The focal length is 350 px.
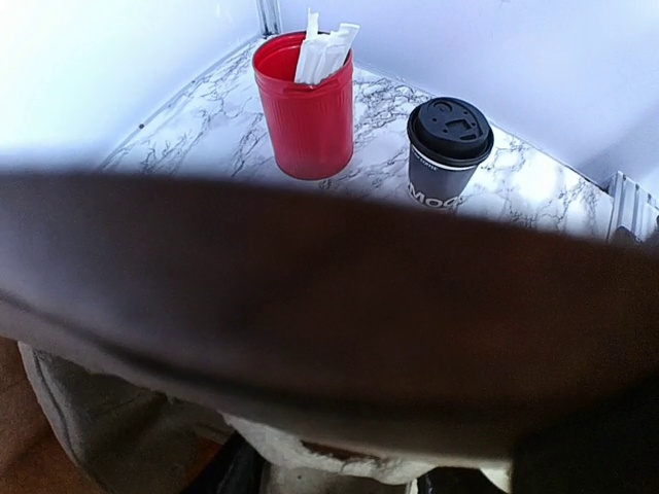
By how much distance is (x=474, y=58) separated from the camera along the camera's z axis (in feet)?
1.472

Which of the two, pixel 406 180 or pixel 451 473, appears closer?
pixel 451 473

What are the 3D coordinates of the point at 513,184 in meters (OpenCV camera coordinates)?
(0.237, -0.093, 0.419)

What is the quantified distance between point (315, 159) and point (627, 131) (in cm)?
46.3

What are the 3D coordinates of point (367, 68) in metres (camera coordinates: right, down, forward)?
(0.053, -0.317, 0.535)

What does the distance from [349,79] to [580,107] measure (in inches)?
14.02

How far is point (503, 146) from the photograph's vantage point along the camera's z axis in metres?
0.448

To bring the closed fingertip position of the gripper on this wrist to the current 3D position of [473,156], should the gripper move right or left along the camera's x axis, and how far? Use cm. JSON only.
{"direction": "right", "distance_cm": 12.8}

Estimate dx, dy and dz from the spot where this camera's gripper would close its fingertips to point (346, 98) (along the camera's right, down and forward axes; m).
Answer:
(0.010, -0.215, 0.245)

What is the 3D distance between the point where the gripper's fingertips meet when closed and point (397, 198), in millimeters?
350

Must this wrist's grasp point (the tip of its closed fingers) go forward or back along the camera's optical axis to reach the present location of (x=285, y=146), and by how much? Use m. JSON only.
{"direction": "forward", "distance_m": 0.294}

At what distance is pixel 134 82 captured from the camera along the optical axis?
46.6 centimetres

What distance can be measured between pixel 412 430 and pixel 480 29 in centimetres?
53.3

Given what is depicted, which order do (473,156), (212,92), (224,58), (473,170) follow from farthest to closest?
(224,58)
(212,92)
(473,170)
(473,156)

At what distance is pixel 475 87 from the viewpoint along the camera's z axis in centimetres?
48.4

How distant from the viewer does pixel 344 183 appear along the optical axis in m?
0.426

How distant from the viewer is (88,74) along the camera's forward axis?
0.384 metres

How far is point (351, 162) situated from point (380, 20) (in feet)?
0.925

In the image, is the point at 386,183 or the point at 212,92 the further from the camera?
the point at 212,92

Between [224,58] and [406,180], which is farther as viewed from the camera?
[224,58]

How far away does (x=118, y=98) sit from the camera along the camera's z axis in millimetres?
458

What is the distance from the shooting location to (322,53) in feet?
0.798

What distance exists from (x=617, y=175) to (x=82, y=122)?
86.2cm

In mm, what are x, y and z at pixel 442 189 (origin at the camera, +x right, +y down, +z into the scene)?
(113, -68, 353)

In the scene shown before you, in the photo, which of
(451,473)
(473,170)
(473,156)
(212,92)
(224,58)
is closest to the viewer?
(451,473)

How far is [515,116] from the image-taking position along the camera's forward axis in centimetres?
47.6

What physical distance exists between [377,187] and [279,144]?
0.130m
